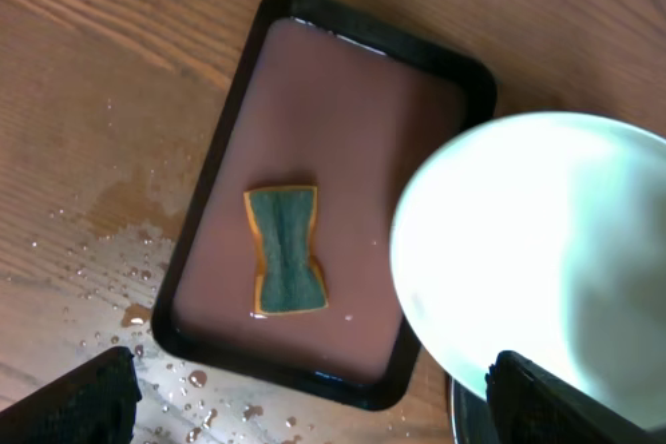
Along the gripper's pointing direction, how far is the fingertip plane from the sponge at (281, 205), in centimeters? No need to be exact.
21

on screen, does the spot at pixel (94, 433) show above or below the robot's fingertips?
below

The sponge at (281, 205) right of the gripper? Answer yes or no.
no

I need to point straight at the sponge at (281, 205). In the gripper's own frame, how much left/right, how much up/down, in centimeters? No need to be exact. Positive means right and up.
[-2, -6]

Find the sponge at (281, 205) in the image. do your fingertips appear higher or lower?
lower

